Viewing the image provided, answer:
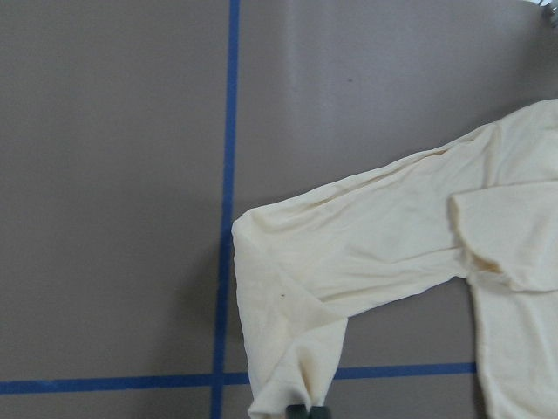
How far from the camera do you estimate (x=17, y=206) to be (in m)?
0.336

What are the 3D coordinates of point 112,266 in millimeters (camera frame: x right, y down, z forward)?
(-140, 46, 341)

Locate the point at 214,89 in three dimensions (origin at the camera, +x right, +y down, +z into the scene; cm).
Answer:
(-6.1, -11.6, 38.6)

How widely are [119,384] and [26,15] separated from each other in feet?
1.097

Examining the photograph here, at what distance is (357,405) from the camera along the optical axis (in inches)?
14.21

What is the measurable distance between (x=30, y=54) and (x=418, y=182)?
0.381 meters

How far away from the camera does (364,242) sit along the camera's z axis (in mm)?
386

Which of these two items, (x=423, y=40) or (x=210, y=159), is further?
(x=423, y=40)

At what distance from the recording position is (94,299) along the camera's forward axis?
13.11 inches

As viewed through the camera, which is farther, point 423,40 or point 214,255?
point 423,40

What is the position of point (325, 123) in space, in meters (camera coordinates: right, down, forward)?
(0.046, -0.087, 0.401)

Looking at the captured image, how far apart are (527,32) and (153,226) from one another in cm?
46.7

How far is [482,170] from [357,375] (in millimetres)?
246

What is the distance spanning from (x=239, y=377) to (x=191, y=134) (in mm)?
219

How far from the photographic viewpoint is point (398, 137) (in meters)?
0.413

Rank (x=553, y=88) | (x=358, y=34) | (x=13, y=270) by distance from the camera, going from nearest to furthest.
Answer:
(x=13, y=270) → (x=358, y=34) → (x=553, y=88)

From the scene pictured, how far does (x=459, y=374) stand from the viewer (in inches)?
15.07

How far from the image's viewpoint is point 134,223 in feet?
1.151

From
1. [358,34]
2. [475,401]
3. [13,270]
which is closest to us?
[13,270]

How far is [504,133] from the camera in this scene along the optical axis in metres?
0.437

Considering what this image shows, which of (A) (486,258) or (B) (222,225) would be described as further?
(A) (486,258)

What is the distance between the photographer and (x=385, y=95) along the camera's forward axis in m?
0.419

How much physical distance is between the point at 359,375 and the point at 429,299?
9.9 cm
